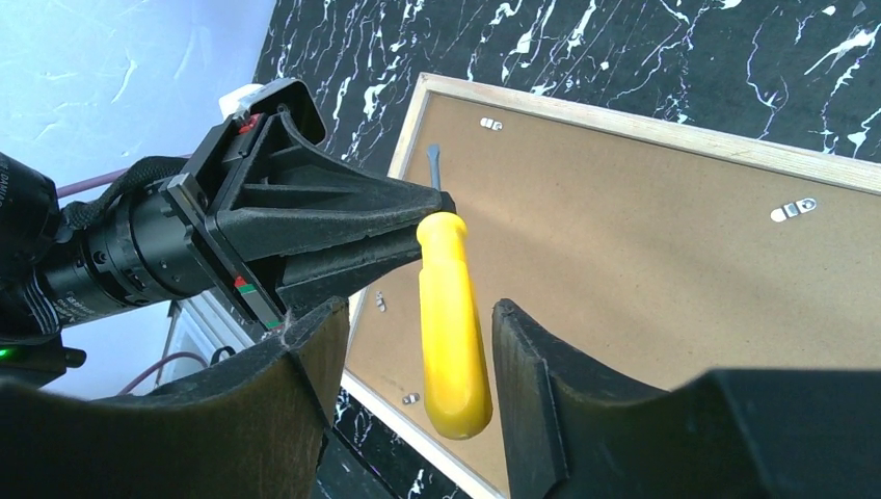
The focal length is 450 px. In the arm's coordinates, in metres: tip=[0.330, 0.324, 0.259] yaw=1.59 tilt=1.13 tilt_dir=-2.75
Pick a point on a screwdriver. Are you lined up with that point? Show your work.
Screwdriver: pixel (454, 358)
Spot straight below the gripper: (617, 307)
Error right in the picture: about 0.023 m (measured parallel to the ground, though from here the point appears left of the landing spot)
Error up in the picture: about -0.013 m
Picture right, in the arm's axes = (cos(yaw), sin(yaw)) = (cos(1.59), sin(1.59)) = (-0.019, 1.000)
Picture up, in the arm's axes = (-sin(yaw), cos(yaw)) = (-1.000, -0.019)
Move = error right * picture right + error up * picture up = 0.023 * (-0.019, 1.000) + (-0.013) * (-1.000, -0.019) = (0.013, 0.023) m
New position = tip + move = (0.330, 0.324) + (0.013, 0.023) = (0.343, 0.347) m
Length of the move = sqrt(0.013^2 + 0.023^2) = 0.026 m
Lined up (within 0.02 m)? 0.026 >= 0.02, so no
